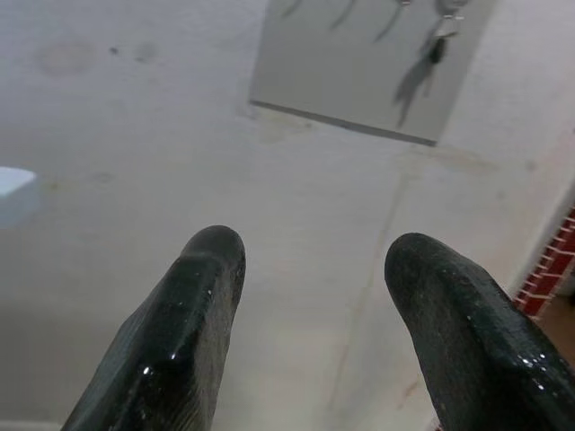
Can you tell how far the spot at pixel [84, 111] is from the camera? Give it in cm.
Roughly 49.4 centimetres.
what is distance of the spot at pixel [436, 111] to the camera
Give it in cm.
Estimated at 54.0 centimetres.
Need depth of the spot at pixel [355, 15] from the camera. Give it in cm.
Around 46.7 centimetres.
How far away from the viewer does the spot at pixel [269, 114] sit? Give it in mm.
I'd say 518 millimetres.
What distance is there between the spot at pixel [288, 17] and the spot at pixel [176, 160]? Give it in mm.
Somewhere around 250 millimetres.
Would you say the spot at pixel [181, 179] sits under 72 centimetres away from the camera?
yes
